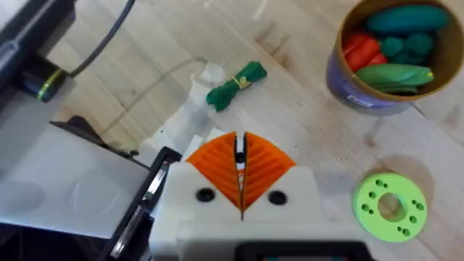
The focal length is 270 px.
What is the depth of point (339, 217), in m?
0.372
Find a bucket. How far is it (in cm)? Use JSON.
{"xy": [341, 76], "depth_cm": 33.4}
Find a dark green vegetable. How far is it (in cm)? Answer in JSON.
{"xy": [235, 83], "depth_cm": 39.8}
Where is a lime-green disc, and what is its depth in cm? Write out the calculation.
Location: (392, 206)
Edges: (376, 236), (405, 177)
Span in the image = √((405 − 376)² + (236 − 177)²) = 66 px
True span ≈ 8.8 cm
Distance = focal length × true span ÷ span in the image = 270 × 8.8 ÷ 66 = 36.0 cm
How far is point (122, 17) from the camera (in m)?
0.288
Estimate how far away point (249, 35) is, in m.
0.431
